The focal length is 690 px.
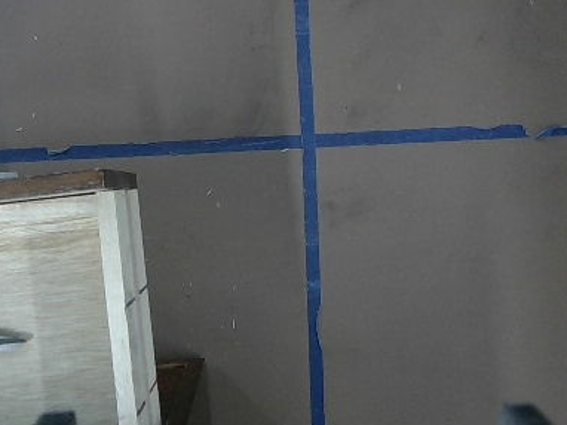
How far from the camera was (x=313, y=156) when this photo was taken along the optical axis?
1.630 ft

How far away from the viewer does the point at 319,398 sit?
514 mm

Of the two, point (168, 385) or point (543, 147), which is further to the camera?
point (543, 147)

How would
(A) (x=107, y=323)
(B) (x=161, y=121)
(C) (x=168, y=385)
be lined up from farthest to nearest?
(B) (x=161, y=121) → (C) (x=168, y=385) → (A) (x=107, y=323)

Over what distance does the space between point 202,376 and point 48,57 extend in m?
0.258

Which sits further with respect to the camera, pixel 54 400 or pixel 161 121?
pixel 161 121

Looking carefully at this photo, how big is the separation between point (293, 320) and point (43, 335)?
0.190 meters

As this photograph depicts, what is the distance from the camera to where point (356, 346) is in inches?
20.13

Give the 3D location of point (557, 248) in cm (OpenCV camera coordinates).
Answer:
(19.4, 2.5, 50.9)

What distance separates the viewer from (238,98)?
49.1 centimetres

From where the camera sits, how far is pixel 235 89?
490 mm

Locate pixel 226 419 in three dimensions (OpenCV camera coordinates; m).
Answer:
(-0.042, 0.152, 0.513)

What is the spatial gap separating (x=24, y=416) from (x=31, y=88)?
232 millimetres

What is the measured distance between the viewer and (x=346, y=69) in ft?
1.613

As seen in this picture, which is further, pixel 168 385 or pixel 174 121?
pixel 174 121

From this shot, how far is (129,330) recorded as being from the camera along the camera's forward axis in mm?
344

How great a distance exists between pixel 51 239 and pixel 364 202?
0.739 ft

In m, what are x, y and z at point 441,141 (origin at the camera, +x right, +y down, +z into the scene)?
(0.112, -0.050, 0.499)

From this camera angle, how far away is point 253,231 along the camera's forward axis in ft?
1.642

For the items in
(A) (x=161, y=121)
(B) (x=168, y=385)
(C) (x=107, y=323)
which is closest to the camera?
(C) (x=107, y=323)

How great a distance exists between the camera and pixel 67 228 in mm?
376

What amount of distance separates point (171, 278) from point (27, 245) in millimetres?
141

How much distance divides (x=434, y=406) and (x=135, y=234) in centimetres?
27.1
